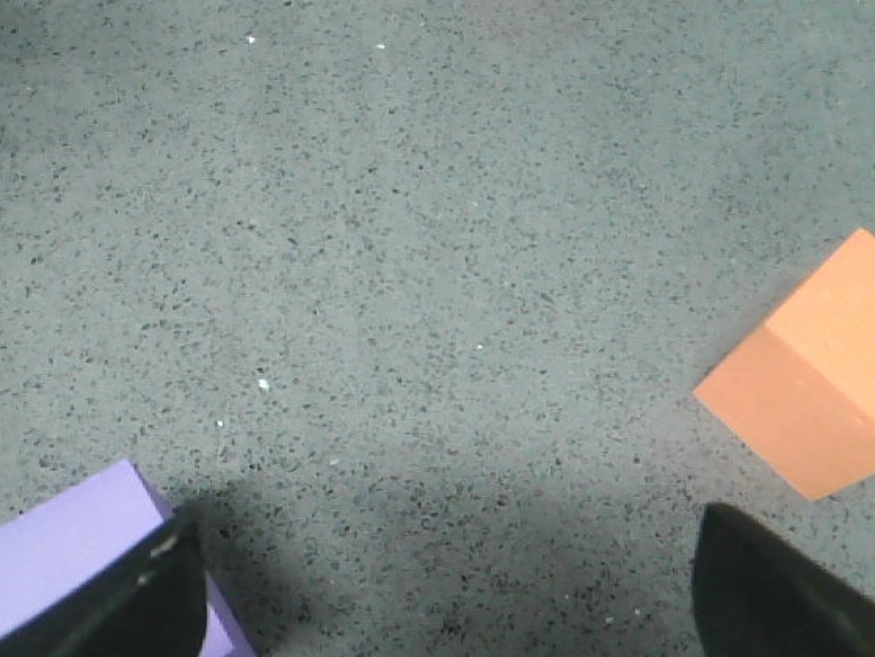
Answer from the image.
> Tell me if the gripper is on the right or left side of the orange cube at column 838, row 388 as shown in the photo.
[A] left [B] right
A
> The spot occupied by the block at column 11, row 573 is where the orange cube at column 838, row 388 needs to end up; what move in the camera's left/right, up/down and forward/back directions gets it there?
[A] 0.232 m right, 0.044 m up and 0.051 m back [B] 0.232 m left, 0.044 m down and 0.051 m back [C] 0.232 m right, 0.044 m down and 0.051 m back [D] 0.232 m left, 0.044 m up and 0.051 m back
B
